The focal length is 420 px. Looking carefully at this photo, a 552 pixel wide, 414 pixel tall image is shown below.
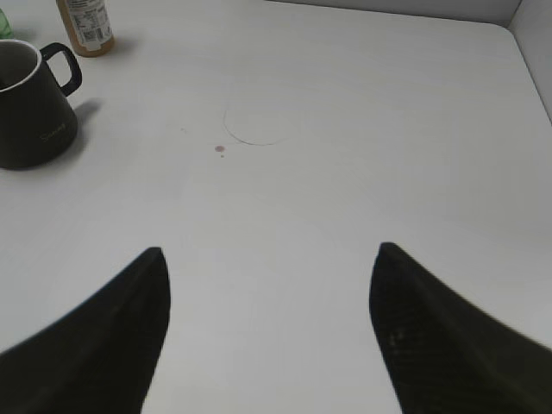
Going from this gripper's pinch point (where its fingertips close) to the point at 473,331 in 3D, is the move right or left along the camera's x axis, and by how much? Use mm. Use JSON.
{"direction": "right", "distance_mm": 37}

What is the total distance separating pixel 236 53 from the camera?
54.3 centimetres

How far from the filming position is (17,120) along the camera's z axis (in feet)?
1.188

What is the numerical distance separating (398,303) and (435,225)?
1.013ft

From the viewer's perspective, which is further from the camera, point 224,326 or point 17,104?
point 17,104

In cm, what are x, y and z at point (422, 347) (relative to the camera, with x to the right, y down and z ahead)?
(3.0, 3.3, 9.0)

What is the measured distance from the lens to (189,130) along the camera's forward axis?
44.9 centimetres

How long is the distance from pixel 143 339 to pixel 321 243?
0.280 metres

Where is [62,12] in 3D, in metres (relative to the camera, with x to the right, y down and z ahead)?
(-0.243, -0.202, 0.481)

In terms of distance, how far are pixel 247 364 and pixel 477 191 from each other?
0.274 m

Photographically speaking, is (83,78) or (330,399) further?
(83,78)

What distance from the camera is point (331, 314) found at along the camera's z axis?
33.0 centimetres

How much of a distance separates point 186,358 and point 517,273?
10.95 inches

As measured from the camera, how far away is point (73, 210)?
37.9cm

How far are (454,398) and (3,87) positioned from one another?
17.98 inches

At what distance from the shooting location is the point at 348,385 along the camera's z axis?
0.298m

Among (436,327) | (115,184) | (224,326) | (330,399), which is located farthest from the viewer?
(115,184)

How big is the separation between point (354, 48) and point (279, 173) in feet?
0.804

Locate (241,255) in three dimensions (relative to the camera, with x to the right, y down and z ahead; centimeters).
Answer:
(-3.1, 5.5, 35.8)

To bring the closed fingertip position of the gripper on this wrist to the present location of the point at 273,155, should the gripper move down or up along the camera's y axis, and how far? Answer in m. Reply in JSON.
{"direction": "up", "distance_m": 0.062}

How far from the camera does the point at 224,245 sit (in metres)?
0.363

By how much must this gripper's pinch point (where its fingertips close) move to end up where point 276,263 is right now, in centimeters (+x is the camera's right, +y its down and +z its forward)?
(0.0, 3.5, 23.4)

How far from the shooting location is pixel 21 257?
0.348 metres

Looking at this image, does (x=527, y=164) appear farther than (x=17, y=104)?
Yes

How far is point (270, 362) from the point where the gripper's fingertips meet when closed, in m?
0.209

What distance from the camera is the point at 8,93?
34.4 cm

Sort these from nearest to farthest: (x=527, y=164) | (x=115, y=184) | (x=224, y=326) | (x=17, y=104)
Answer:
(x=224, y=326) < (x=17, y=104) < (x=115, y=184) < (x=527, y=164)
